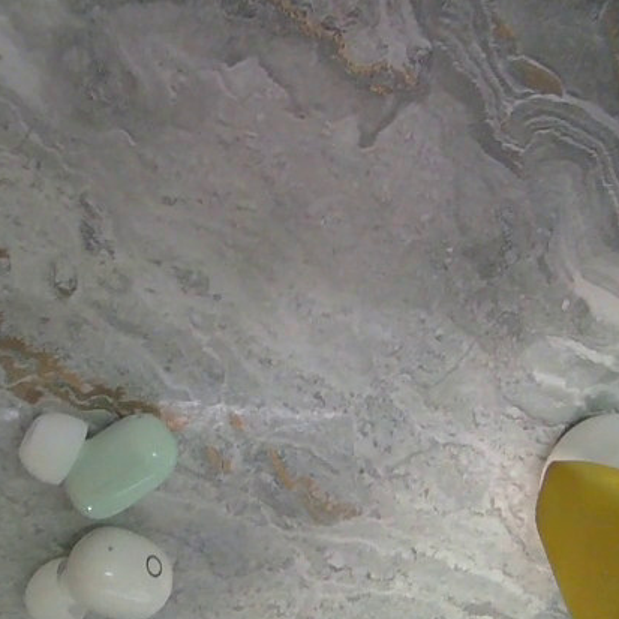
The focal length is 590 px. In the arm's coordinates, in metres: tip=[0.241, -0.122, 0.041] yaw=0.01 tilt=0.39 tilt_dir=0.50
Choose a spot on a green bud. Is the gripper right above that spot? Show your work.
Green bud: pixel (120, 463)
Where the gripper would land: (191, 412)
Gap right in the picture ≈ -0.016 m
Gap up in the picture ≈ -0.001 m
Picture right, in the arm's axes = (cos(yaw), sin(yaw)) = (cos(0.01), sin(0.01)) = (1.000, 0.010)
Picture up, in the arm's axes = (-sin(yaw), cos(yaw)) = (-0.010, 1.000)
Move = gap right × picture right + gap up × picture up = -0.016 × (1.000, 0.010) + (-0.001) × (-0.010, 1.000) = (-0.016, -0.001) m
New position = tip + move = (0.241, -0.122) + (-0.016, -0.001) = (0.225, -0.123) m
Length of the move = √((-0.016)² + (-0.001)²) = 0.016 m
Lined up (within 0.02 m)? 0.016 < 0.02, so yes
